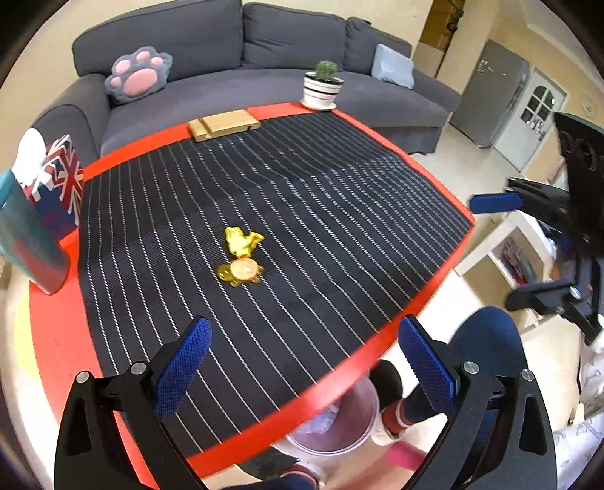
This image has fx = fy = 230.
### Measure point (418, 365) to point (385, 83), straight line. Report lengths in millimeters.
1605 mm

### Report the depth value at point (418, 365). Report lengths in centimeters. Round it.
8 cm

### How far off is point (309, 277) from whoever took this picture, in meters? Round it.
0.24 m

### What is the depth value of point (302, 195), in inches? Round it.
12 in

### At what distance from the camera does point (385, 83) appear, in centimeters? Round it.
111 cm

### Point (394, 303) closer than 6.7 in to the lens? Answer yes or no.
No

